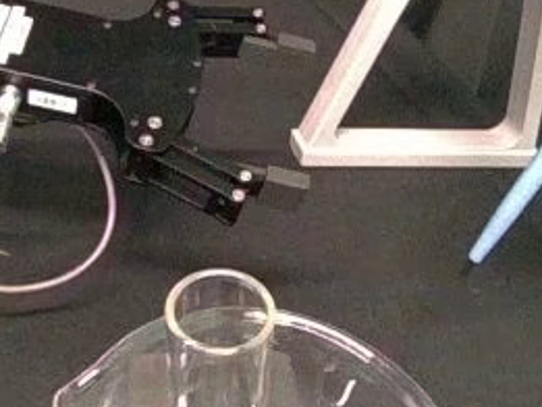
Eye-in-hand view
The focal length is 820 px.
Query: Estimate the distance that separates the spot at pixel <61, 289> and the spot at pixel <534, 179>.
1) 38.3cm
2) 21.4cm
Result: 2
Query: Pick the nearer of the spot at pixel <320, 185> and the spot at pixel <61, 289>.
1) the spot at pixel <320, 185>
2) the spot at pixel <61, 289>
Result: 2
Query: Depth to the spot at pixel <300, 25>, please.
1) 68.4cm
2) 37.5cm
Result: 1
